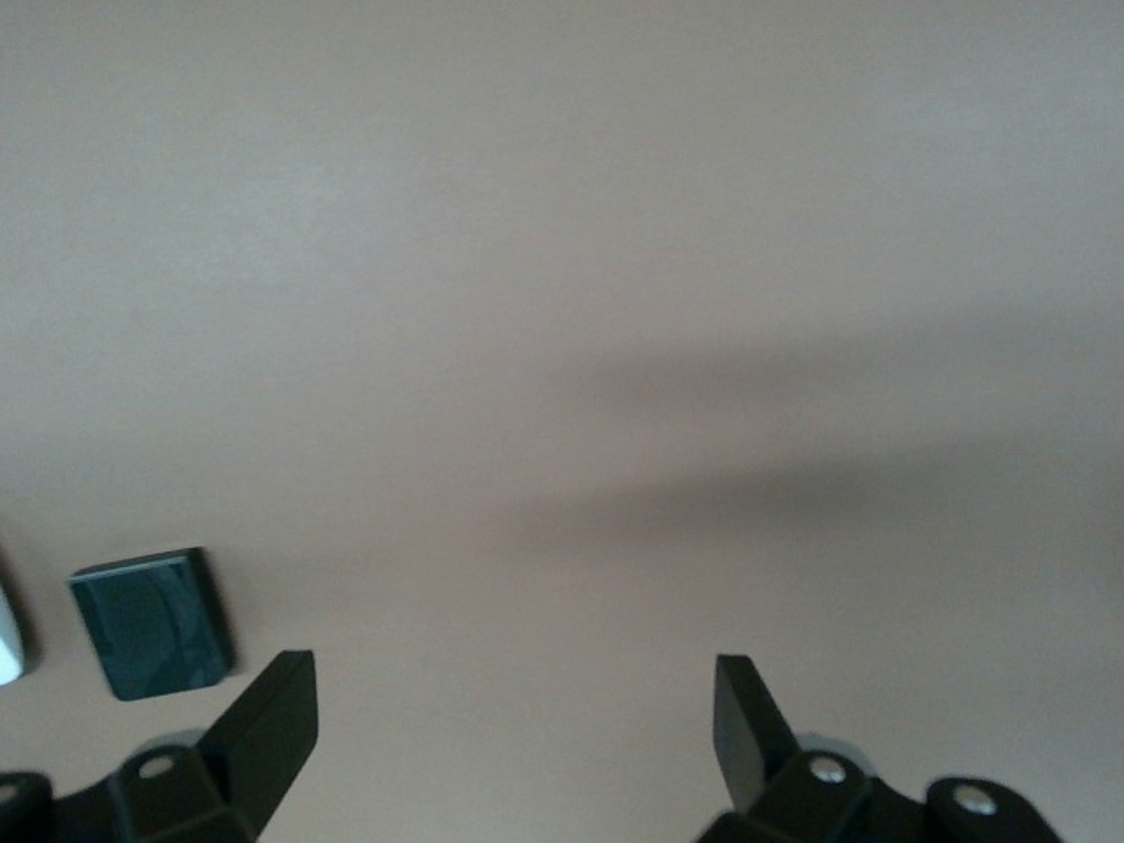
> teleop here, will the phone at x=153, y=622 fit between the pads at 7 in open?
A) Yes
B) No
A
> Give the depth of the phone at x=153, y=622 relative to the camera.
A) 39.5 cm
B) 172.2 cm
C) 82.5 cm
A
